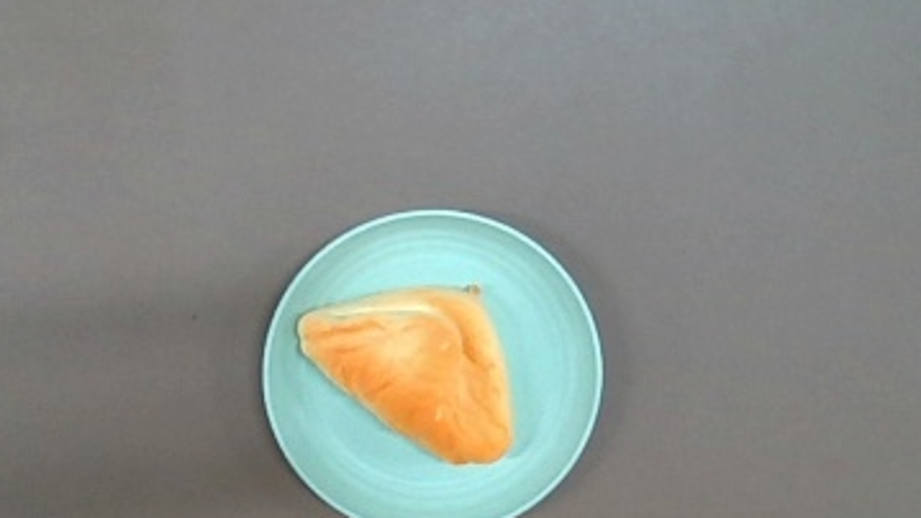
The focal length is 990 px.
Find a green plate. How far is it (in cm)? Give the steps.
Position in the image: (545, 365)
Endpoints: (262, 374), (601, 374)
Size in pixels = 601 − 262 = 339 px
Real size ≈ 20.3 cm
Distance from the camera = focal length × real size ÷ size in pixels = 990 × 20.3 ÷ 339 = 59.3 cm
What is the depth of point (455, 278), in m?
0.588
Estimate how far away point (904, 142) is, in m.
0.569
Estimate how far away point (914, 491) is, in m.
0.620
